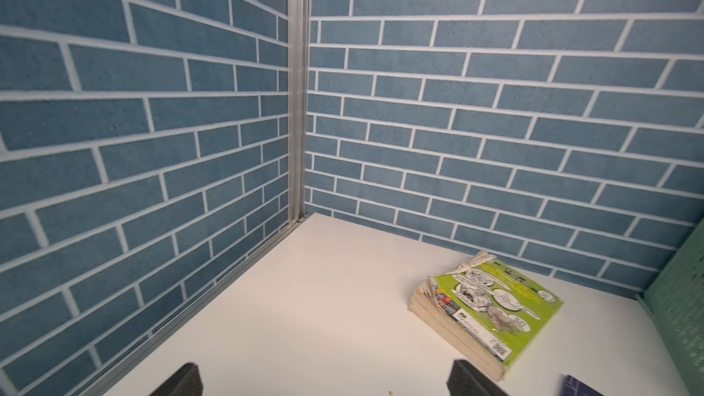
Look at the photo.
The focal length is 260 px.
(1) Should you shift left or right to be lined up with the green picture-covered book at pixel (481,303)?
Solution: right
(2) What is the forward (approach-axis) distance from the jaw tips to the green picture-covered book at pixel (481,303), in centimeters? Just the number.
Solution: 20.8
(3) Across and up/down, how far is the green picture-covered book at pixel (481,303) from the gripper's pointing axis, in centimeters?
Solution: right: 21.7, then down: 17.3
